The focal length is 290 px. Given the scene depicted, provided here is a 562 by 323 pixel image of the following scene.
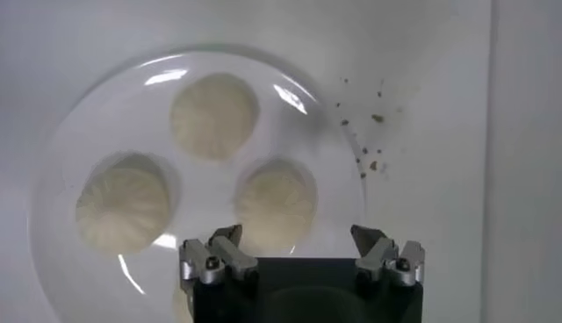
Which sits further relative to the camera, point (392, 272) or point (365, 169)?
point (365, 169)

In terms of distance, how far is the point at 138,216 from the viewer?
0.288 meters

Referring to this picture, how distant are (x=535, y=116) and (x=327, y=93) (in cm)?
28.1

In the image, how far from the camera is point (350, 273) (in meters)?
0.151

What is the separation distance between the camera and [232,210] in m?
0.306

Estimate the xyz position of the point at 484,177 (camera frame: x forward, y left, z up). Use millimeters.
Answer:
(359, -252, -19)

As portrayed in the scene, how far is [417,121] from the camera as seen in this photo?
13.70 inches

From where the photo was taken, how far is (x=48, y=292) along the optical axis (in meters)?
0.274

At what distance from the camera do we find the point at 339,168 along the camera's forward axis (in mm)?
319

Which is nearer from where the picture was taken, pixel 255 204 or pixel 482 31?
pixel 255 204

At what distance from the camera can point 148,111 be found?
0.942ft

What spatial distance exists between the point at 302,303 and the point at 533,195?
15.65 inches

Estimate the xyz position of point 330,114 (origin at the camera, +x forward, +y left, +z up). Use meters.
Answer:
(0.331, -0.053, 0.055)

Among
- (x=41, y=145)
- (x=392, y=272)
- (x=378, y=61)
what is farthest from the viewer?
(x=378, y=61)

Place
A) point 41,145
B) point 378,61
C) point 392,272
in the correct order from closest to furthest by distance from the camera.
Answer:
point 392,272 < point 41,145 < point 378,61

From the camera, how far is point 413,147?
346 millimetres

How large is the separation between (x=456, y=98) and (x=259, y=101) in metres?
0.247

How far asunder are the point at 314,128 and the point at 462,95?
0.201 meters

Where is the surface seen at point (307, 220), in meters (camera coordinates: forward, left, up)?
(0.317, -0.026, -0.064)

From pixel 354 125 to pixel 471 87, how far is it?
0.165 m

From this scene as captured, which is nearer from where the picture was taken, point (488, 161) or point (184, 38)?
point (184, 38)

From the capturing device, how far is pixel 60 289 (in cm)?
27.3

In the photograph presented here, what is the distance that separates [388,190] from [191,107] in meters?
0.240
